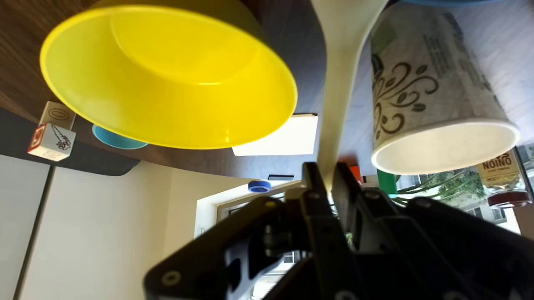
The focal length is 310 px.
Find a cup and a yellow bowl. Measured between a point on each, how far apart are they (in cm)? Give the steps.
Cup: at (418, 125), depth ≈ 17.9 cm
Yellow bowl: at (164, 68), depth ≈ 28.9 cm
Difference across the image ≈ 19.7 cm
Depth difference = 28.9 − 17.9 = 11.0 cm
Total distance = √(difference across the image² + depth difference²) = √(19.7² + 11.0²) = 22.6 cm
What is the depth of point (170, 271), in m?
0.085
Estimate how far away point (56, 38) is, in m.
0.174
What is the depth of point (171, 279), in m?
0.082
